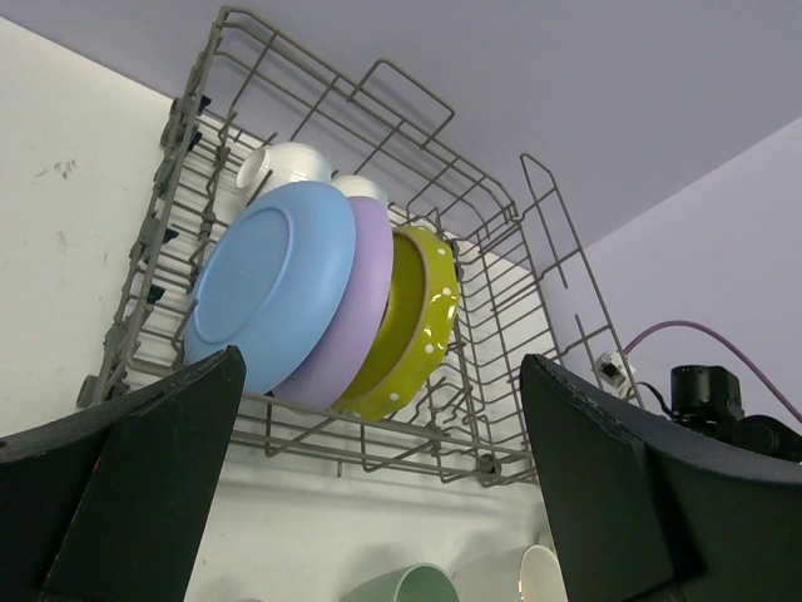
Question: Should the hand be moved left or right to match up with the blue plate at pixel 270,295? Use a full sentence.
Answer: For alignment with the blue plate at pixel 270,295, the direction of travel is left.

Question: Please estimate how far the blue plate at pixel 270,295 lies ahead of the gripper tips along its pointing axis. Use a full sentence.
Answer: Measured along the approach axis, the fingertips are short of the blue plate at pixel 270,295 by 142 millimetres.

